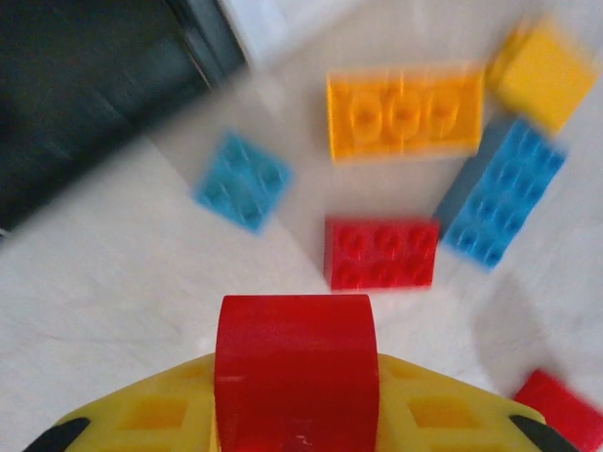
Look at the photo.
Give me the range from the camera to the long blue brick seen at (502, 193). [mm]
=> 171 mm
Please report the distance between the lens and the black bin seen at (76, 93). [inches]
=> 4.7 in
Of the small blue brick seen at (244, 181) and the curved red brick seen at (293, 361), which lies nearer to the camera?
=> the curved red brick
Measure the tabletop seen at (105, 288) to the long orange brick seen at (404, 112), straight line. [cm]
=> 15.3 cm
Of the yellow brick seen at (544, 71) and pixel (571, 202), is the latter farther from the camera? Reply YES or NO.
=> YES
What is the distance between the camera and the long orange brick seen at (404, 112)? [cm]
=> 15.7 cm
